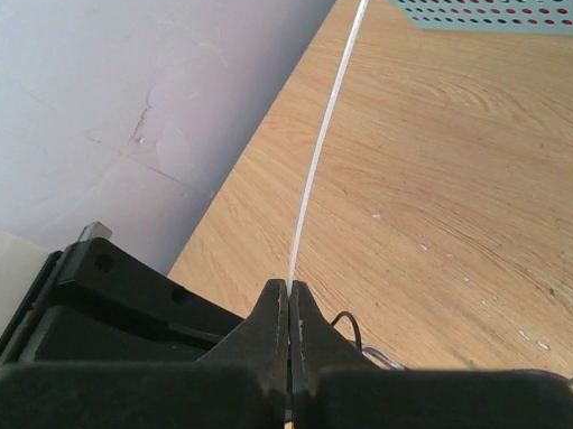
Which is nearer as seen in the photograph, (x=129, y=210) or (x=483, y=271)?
(x=483, y=271)

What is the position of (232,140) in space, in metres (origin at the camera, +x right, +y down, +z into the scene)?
(-0.088, -0.120, 0.732)

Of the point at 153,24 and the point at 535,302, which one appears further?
the point at 153,24

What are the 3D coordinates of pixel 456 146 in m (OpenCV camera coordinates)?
(0.165, -0.066, 0.423)

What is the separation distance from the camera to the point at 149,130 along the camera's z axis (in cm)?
66.1

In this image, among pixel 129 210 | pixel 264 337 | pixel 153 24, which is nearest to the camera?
pixel 264 337

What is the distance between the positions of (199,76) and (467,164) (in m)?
0.420

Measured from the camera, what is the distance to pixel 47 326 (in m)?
0.149

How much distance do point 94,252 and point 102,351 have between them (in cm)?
3.8

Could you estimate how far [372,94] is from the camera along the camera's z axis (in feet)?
1.737

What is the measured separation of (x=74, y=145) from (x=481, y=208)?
529 mm

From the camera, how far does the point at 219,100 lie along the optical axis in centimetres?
69.1

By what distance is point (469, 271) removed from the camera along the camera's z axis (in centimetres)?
37.1

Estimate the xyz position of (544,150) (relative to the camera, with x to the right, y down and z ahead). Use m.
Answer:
(0.216, -0.054, 0.363)

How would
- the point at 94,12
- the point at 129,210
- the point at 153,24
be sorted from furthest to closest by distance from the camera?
the point at 129,210
the point at 153,24
the point at 94,12

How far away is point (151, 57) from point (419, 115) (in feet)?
1.233

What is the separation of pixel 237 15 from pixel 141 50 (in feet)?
0.480

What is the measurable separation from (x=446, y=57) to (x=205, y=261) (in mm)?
416

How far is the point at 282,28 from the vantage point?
2.259 ft

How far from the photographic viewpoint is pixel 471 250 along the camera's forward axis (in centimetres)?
37.6

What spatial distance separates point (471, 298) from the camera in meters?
0.361

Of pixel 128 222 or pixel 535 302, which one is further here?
pixel 128 222

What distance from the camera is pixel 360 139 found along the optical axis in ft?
1.702
